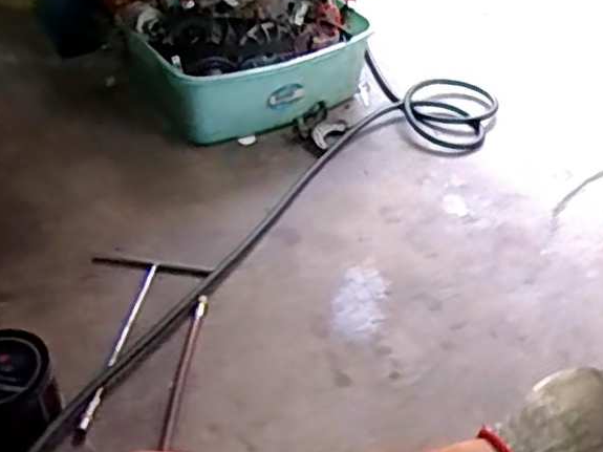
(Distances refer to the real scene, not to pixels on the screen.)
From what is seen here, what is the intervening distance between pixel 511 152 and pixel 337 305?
563 mm

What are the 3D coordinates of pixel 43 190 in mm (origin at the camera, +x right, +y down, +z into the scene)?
(-470, -65, 1373)

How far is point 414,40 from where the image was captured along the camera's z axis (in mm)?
1829

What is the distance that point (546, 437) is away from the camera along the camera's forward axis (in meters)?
0.349

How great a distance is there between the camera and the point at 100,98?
1499 mm

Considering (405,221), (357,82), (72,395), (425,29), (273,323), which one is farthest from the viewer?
(425,29)

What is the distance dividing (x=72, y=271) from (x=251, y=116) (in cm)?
45.8

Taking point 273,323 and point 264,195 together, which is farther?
point 264,195

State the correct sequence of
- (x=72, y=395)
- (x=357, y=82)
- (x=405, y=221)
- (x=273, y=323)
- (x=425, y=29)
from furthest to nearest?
(x=425, y=29)
(x=357, y=82)
(x=405, y=221)
(x=273, y=323)
(x=72, y=395)

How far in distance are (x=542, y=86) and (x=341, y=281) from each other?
0.889m

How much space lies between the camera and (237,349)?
1.051 metres

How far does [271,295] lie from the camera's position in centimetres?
114.1

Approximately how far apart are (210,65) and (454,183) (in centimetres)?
49.8

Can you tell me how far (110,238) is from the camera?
122.2 centimetres

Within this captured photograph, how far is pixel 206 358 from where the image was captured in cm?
103.5

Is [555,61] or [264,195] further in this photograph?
[555,61]

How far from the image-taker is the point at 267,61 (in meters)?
1.401

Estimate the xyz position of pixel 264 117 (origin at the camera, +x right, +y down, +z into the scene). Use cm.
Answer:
(-7.1, -20.9, 144.1)

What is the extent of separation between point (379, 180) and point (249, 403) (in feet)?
1.779

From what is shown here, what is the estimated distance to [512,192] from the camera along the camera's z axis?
1382 mm

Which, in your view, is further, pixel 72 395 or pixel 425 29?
pixel 425 29

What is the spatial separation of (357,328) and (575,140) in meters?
0.740

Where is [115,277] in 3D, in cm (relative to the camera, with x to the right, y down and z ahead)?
(-28.6, 7.9, 116.1)
